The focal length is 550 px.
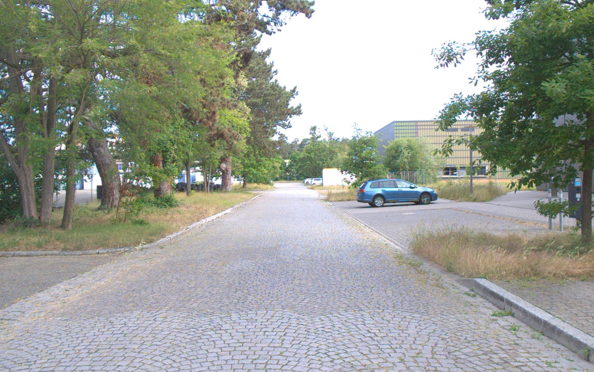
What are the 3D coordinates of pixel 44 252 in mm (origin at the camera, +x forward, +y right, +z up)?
(12430, -5689, -1417)

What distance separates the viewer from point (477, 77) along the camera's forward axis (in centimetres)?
1072

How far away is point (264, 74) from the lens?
50.0m

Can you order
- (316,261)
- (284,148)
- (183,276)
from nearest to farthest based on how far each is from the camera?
(183,276)
(316,261)
(284,148)

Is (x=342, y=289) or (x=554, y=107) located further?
(x=554, y=107)

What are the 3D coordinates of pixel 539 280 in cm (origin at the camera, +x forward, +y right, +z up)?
(750, 331, -123)

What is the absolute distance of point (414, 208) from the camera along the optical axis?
90.4 feet

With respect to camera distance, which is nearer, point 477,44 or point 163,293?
point 163,293

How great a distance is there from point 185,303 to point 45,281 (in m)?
3.54

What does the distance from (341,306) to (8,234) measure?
11198 mm

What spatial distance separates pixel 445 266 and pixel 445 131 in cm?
232

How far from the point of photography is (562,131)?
347 inches

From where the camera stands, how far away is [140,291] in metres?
8.07

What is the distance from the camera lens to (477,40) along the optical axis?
9876 mm

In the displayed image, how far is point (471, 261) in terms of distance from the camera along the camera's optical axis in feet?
28.8

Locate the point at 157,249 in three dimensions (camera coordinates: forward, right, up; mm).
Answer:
(13958, -3522, -1527)

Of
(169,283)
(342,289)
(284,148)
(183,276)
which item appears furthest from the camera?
(284,148)

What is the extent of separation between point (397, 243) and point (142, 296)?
26.4 ft

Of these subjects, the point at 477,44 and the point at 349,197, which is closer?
the point at 477,44

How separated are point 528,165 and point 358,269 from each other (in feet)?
13.8

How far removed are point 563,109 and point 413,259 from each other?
400cm

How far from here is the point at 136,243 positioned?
13625mm

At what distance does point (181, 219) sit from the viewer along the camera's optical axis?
789 inches
